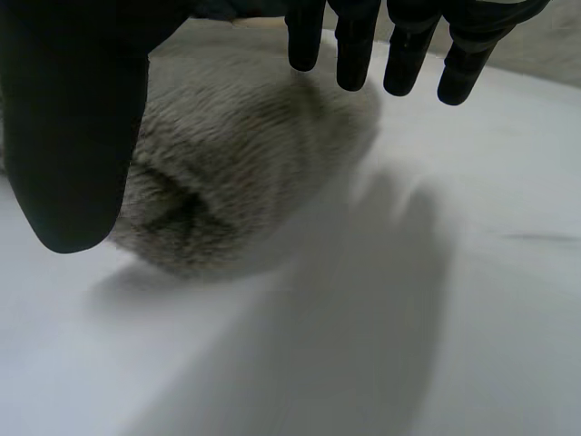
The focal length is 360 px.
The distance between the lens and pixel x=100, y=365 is 0.11 metres.
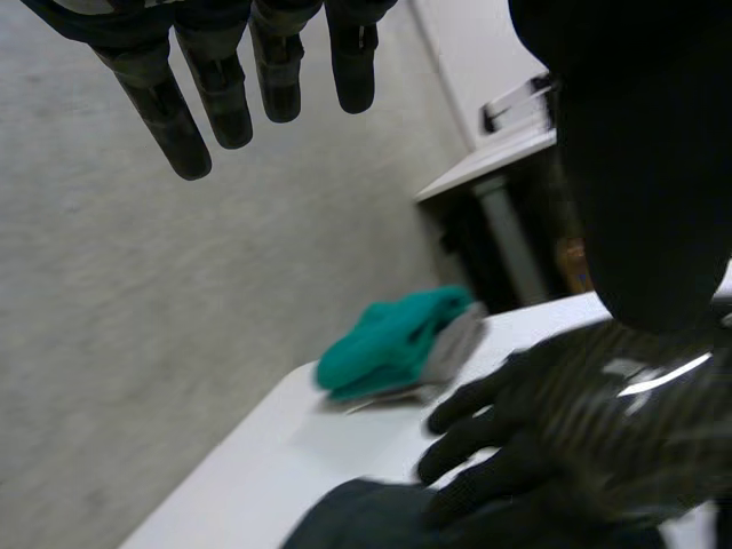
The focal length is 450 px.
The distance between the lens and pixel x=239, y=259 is 0.93 metres.
